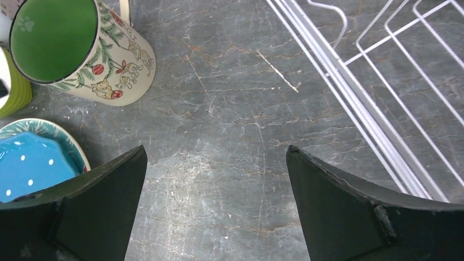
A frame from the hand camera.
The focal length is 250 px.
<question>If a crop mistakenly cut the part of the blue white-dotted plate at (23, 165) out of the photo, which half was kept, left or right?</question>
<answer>right</answer>
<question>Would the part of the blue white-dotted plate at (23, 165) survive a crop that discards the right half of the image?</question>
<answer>yes</answer>
